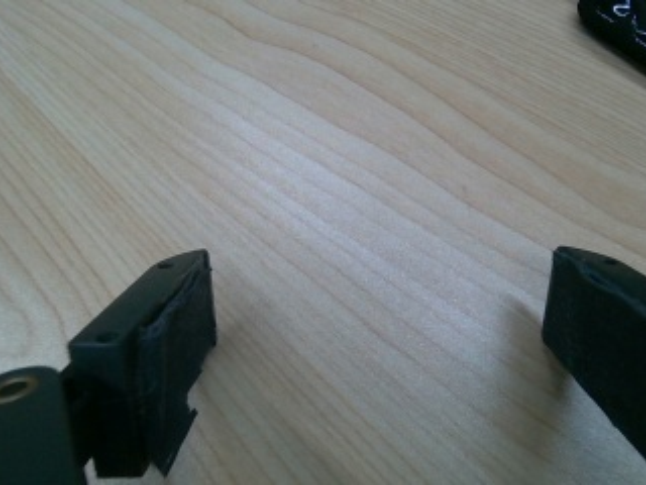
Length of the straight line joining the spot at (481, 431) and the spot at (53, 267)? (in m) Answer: ~0.110 m
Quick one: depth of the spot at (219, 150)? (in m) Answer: ~0.131 m
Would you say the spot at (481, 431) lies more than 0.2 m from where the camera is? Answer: no
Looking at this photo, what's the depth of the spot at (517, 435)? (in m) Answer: ~0.091 m
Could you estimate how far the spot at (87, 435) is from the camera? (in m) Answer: ~0.060 m
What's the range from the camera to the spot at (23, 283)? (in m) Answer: ~0.112 m
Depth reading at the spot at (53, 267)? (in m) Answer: ~0.114 m
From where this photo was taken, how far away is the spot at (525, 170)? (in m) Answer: ~0.124 m
